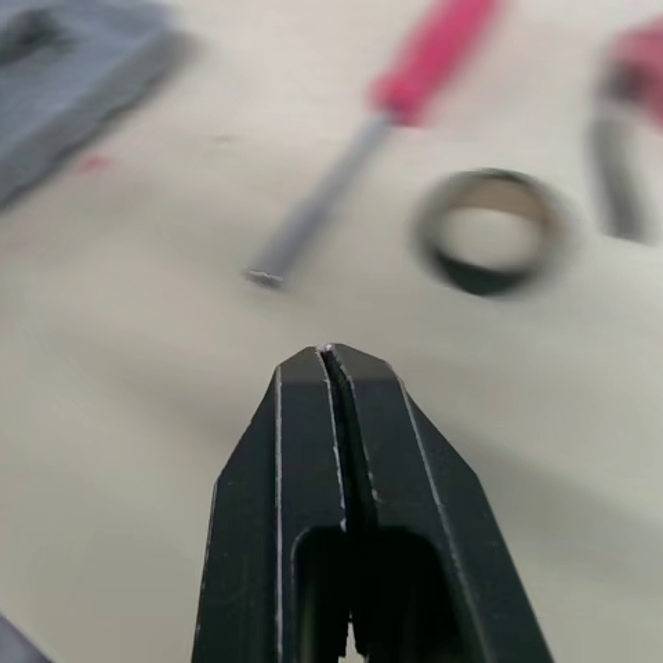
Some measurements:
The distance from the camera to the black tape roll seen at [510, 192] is 0.189 m.
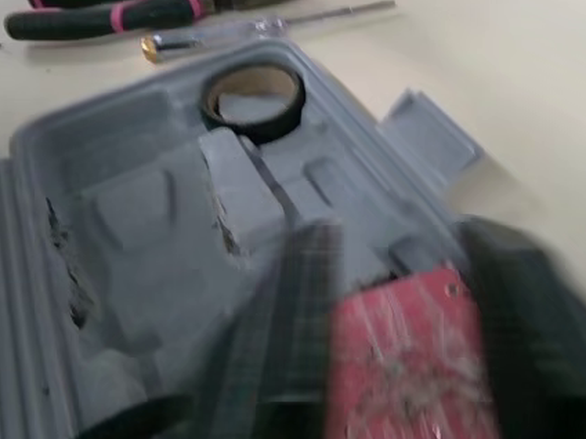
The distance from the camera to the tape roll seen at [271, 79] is 0.234 m.
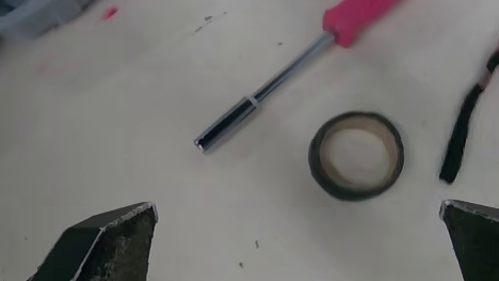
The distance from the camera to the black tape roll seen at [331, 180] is 0.202 m.
